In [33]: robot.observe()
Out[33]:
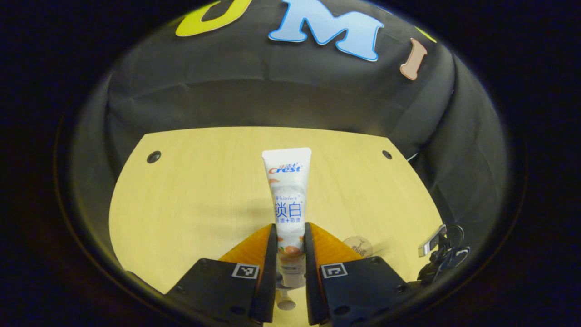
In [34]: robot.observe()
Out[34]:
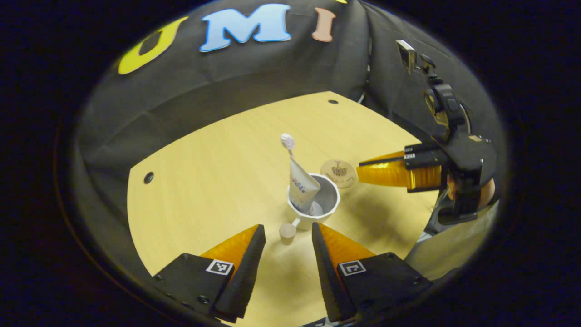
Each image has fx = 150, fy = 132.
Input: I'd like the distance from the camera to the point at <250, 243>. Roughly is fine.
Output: 10 centimetres
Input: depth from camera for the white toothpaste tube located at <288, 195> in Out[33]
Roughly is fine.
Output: 11 centimetres
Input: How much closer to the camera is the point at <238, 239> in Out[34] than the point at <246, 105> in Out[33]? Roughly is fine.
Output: 37 centimetres
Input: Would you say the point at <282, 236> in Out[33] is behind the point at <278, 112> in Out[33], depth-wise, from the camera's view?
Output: no
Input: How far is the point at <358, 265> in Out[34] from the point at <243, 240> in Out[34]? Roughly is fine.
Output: 9 centimetres
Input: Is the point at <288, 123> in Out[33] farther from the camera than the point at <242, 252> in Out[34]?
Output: yes
